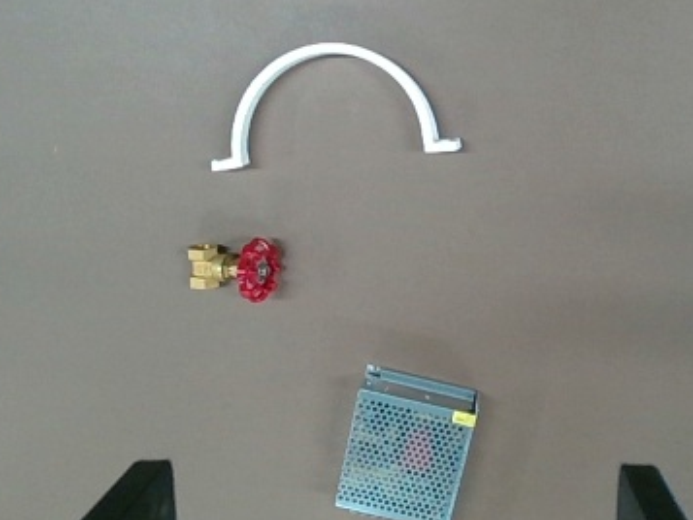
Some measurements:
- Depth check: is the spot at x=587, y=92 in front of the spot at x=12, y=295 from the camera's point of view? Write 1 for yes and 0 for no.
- 1
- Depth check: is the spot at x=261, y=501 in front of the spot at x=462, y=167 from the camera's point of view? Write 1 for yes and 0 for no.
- 0
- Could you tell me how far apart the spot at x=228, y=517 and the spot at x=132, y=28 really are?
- 17.2 in
